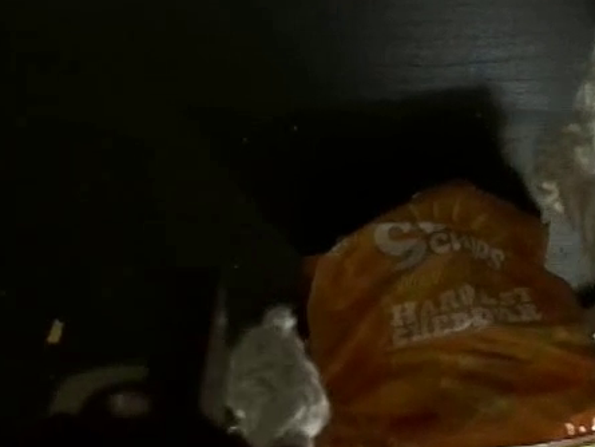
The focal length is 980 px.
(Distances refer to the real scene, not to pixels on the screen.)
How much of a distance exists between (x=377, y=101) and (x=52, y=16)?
0.136 metres

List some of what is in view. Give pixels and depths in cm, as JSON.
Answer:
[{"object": "black table", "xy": [135, 58], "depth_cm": 39.5}, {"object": "orange chip bag", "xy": [455, 340], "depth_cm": 38.0}]

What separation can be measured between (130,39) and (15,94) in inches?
2.16

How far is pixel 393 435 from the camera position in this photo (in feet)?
1.208

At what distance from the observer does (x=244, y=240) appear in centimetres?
45.3

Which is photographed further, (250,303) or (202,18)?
(250,303)

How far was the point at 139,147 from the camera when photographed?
420mm

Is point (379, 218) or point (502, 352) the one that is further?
point (379, 218)

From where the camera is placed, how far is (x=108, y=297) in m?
0.470

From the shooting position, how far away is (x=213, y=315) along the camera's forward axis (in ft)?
0.459

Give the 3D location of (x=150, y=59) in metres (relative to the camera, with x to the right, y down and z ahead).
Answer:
(-0.060, -0.067, 0.395)

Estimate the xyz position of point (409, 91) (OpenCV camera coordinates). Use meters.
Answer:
(0.047, -0.056, 0.411)

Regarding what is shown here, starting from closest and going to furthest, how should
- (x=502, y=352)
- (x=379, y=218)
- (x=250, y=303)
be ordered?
1. (x=502, y=352)
2. (x=379, y=218)
3. (x=250, y=303)

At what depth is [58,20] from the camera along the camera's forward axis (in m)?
0.384

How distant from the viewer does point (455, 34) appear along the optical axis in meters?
0.396

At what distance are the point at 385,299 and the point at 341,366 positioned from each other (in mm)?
32

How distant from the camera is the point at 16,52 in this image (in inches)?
15.39

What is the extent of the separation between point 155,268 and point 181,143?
70 millimetres
